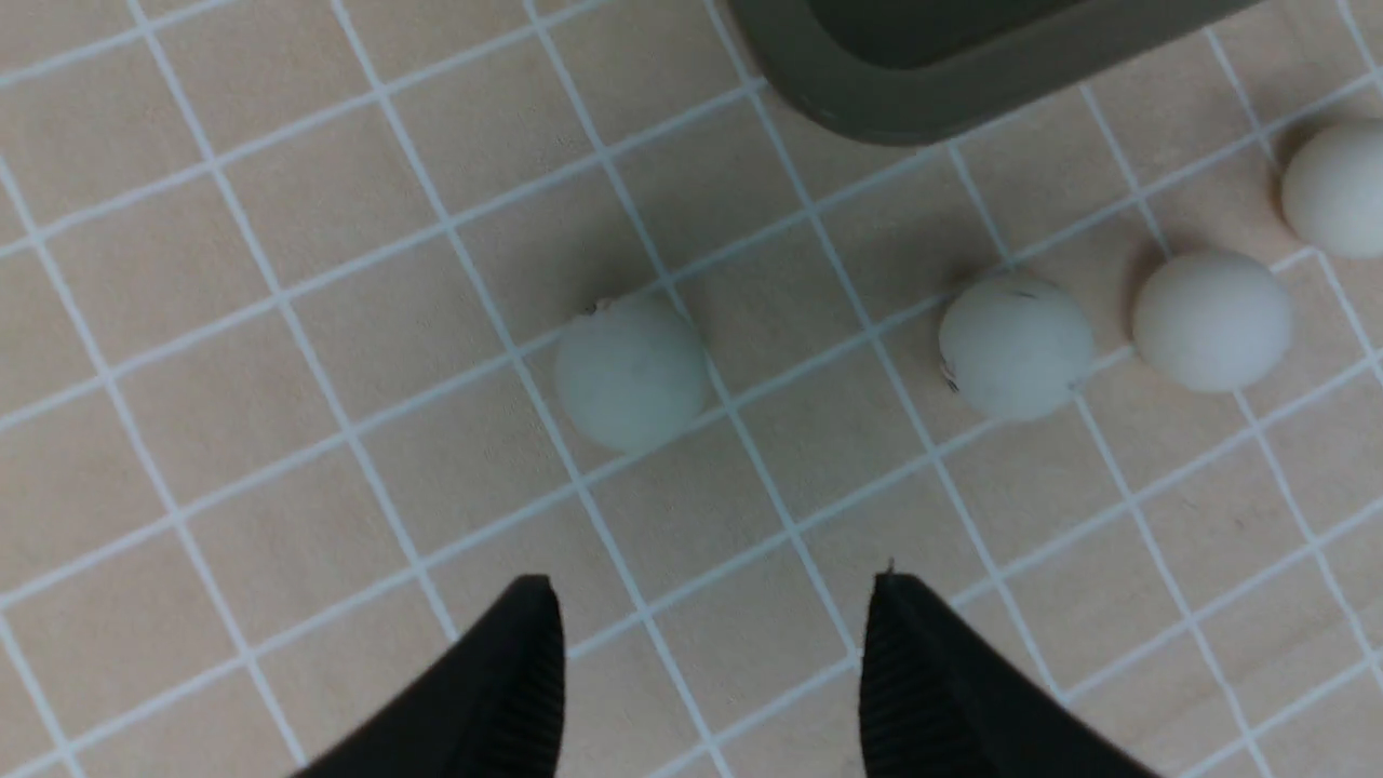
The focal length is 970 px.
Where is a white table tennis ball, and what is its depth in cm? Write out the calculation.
Position in the image: (1016, 327)
Endpoints: (952, 385), (1080, 308)
Apparent size = sqrt((1080 - 952)**2 + (385 - 308)**2) = 149 px
Actual size ~ 3.9 cm
Distance = focal length * actual size / apparent size = 970 * 3.9 / 149 = 25.4 cm
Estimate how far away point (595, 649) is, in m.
0.265
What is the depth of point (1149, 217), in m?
0.301
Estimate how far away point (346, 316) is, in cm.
26.2
